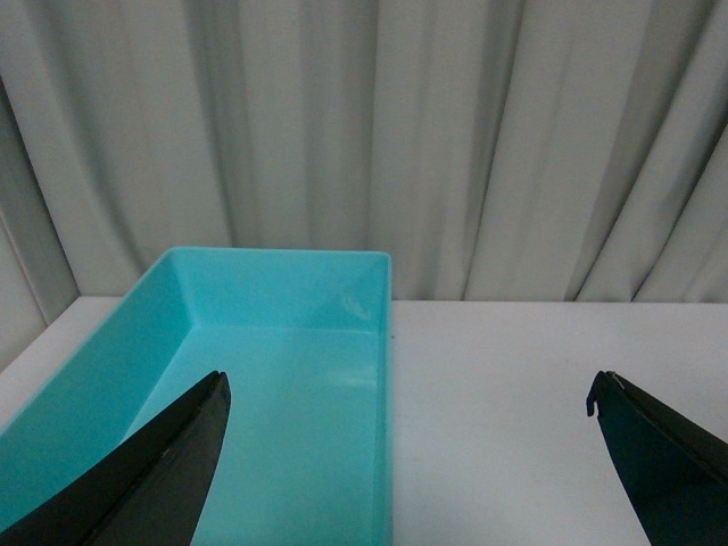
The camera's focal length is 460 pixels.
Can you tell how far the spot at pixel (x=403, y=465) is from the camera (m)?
0.379 meters.

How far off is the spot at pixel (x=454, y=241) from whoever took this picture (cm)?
54.1 centimeters.

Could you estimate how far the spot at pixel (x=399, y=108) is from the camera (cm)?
44.8 centimeters.

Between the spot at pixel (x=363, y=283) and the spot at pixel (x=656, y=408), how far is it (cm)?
41.0 centimeters.

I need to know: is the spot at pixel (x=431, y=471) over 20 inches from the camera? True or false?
False.

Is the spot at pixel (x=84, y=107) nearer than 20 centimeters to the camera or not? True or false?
False.

